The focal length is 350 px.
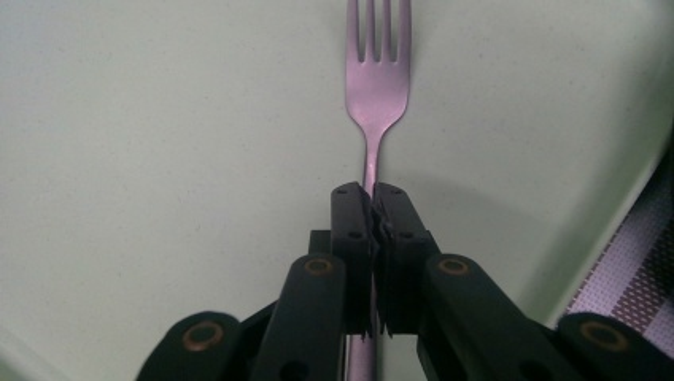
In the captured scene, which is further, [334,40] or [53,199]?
[53,199]

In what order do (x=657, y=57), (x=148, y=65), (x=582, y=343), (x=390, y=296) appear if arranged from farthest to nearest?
1. (x=148, y=65)
2. (x=657, y=57)
3. (x=390, y=296)
4. (x=582, y=343)

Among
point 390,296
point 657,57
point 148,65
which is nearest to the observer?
point 390,296

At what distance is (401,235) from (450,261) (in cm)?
1.2

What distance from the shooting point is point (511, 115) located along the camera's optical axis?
4.82 inches

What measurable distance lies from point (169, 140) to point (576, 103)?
0.519 feet

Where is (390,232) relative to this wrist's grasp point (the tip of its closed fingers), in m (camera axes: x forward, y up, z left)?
(-0.031, -0.001, -0.004)

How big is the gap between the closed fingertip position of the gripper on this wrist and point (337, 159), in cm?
3.1

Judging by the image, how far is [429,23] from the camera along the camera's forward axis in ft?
0.42

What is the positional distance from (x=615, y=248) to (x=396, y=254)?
0.09 m

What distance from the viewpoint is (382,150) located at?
13.1cm

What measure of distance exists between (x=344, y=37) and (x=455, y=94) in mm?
48

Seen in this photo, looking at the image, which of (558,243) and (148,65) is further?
(148,65)

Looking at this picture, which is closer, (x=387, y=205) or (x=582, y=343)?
(x=582, y=343)

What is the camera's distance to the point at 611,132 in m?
0.12

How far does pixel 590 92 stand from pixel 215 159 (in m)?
0.14

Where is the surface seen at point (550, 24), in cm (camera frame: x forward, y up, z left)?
(12.0, 5.9, -7.6)

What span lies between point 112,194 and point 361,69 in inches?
4.80

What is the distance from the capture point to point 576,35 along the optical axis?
0.12 m

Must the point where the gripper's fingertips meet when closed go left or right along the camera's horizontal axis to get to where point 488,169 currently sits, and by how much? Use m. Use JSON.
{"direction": "right", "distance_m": 0.046}

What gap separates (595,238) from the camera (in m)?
0.11

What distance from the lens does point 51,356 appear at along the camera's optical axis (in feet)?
0.51

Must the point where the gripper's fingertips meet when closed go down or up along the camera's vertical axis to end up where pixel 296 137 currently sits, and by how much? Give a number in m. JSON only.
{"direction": "up", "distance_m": 0.030}

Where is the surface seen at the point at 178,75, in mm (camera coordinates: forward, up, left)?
(148, 50, 67)

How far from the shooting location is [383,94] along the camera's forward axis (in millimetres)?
131

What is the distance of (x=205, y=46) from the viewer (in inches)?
5.74

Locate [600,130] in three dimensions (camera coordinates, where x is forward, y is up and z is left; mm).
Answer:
(117, 21, -90)
